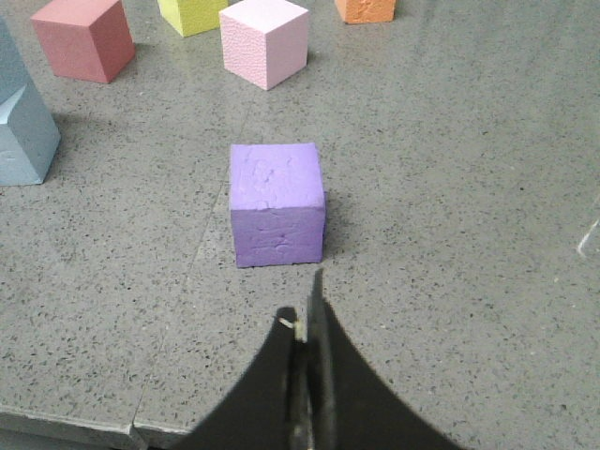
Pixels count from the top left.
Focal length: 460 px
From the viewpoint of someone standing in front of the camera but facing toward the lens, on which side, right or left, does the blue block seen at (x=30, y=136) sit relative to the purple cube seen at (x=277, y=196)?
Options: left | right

right

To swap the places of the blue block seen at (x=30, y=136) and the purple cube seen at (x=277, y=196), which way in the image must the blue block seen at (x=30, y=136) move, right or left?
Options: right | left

right

